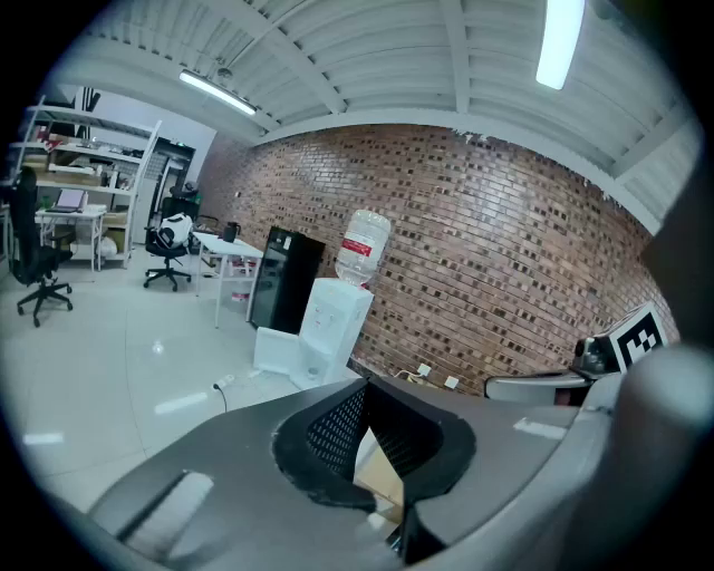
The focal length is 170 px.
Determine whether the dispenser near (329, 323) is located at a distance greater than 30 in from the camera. yes
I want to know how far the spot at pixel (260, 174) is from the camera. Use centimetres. The camera is 213 cm from the spot at pixel (260, 174).
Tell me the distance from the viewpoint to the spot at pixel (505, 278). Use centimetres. The camera is 95 cm from the spot at pixel (505, 278).
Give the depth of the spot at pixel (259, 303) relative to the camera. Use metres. The spot at pixel (259, 303) sits about 1.45 m away.
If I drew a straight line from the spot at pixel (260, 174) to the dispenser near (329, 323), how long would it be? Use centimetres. It comes to 270 cm.
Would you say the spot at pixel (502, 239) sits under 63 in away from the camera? yes
